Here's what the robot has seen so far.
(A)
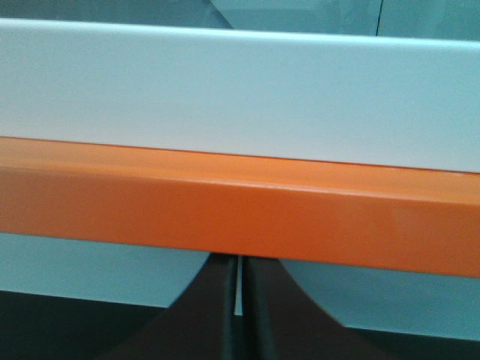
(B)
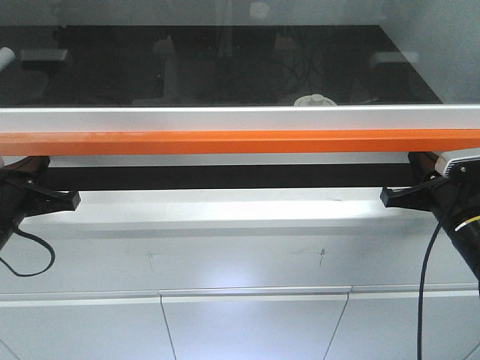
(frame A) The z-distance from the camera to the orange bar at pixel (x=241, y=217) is 3.8 in.
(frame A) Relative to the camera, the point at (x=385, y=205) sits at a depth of 3.7 in.
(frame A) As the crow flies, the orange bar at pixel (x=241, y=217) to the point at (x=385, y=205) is 1.4 in.
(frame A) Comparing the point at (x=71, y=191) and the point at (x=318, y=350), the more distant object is the point at (x=71, y=191).
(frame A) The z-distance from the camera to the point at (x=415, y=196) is 3.7 in.
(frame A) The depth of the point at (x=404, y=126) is 4.3 in.
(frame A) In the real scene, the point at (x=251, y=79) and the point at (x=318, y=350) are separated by 2.9 in, point to point.
